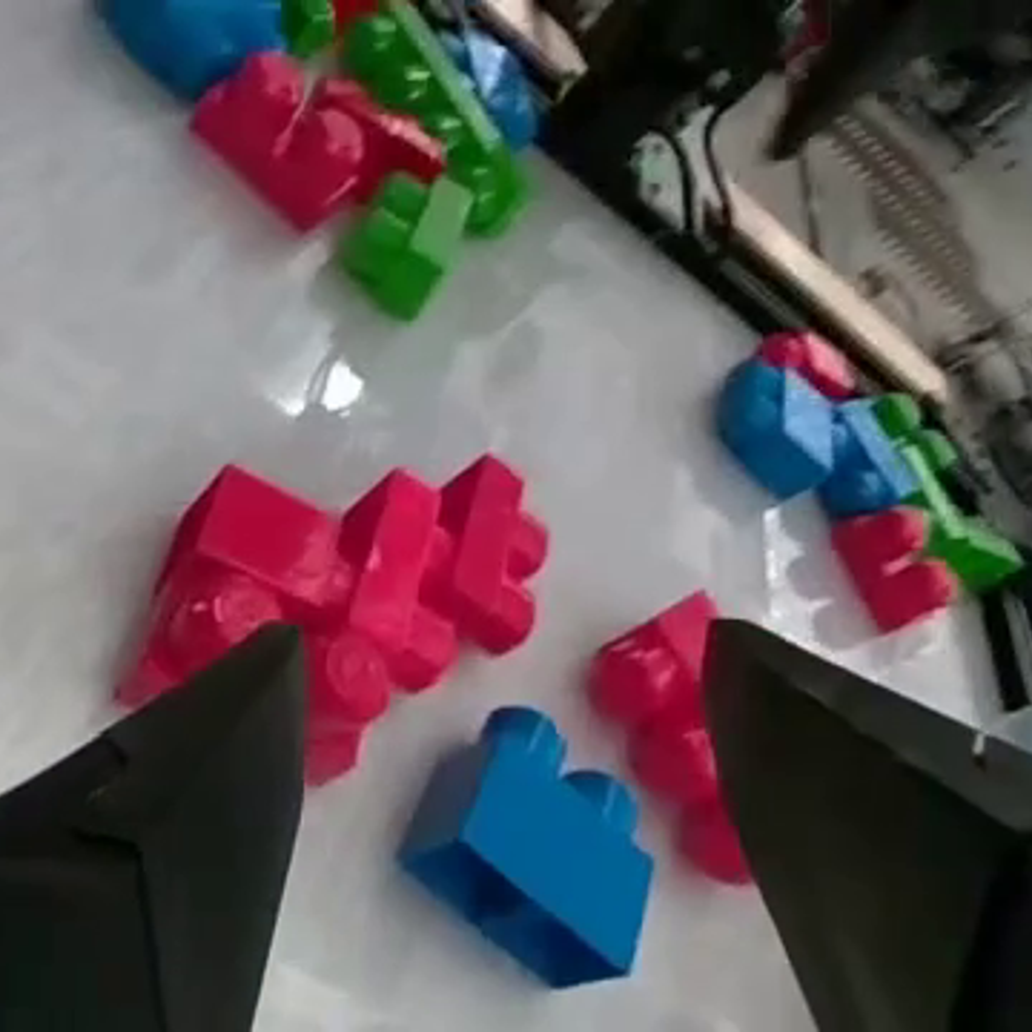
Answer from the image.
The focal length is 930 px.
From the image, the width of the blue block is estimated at 2.9 inches.
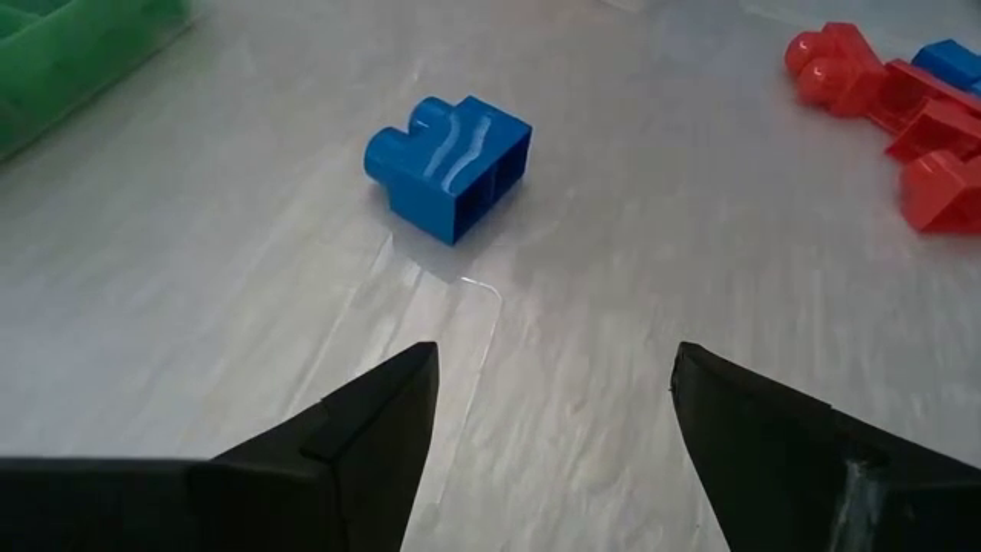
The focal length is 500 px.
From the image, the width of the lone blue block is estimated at 2.7 inches.
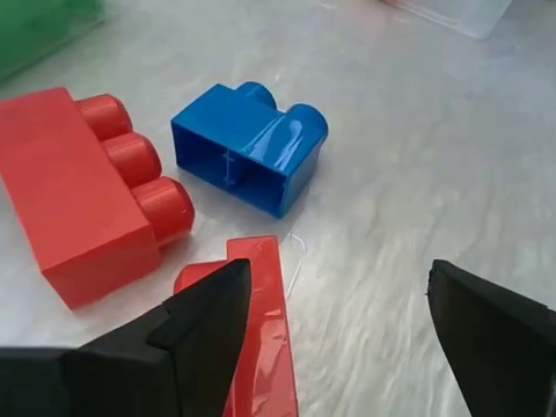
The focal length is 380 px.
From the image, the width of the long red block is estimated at 2.2 inches.
